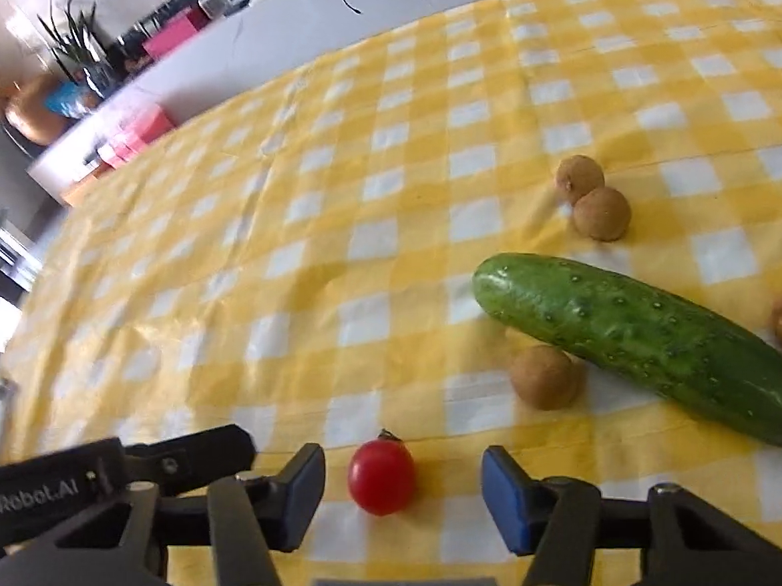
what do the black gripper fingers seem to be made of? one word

plastic

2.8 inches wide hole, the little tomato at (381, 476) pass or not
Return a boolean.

true

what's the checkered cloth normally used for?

covering a table

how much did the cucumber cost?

can't tell from the photo

